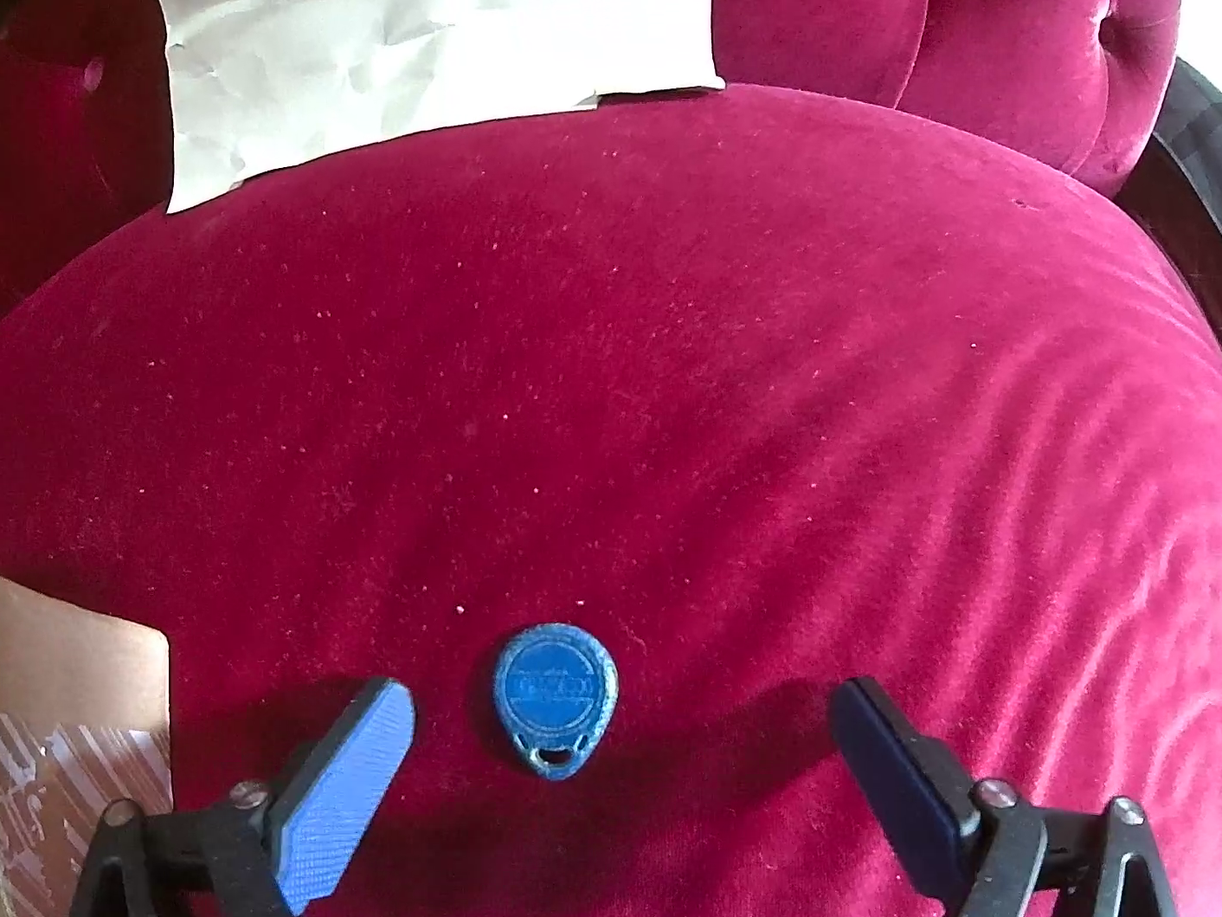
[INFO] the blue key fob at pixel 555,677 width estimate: 1.1 inches
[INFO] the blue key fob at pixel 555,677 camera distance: 4.3 inches
